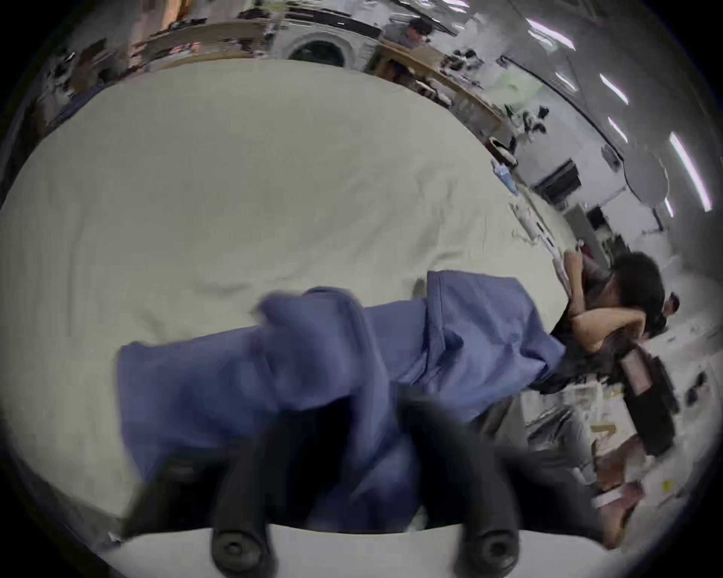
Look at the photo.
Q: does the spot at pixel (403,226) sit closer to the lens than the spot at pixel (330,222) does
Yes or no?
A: No
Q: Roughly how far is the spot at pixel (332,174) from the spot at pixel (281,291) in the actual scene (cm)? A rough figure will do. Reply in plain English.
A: It comes to 16cm.
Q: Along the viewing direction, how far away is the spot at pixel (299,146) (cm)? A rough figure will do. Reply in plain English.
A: Around 24cm.
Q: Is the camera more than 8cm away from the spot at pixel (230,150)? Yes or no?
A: Yes
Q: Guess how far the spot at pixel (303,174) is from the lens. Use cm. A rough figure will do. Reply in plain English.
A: I'd say 22cm.
